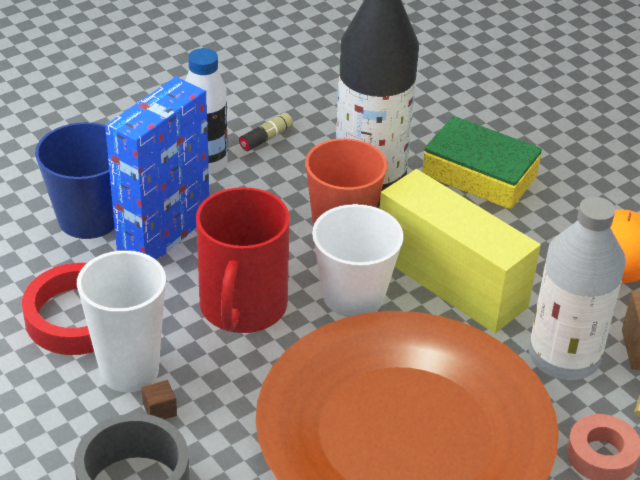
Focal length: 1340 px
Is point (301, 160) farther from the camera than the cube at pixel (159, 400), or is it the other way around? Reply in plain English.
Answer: Point (301, 160).
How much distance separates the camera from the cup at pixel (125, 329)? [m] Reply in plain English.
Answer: Maybe 1.14 metres.
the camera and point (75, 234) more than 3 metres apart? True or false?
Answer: false
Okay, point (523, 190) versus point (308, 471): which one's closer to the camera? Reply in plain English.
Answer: Should be point (308, 471).
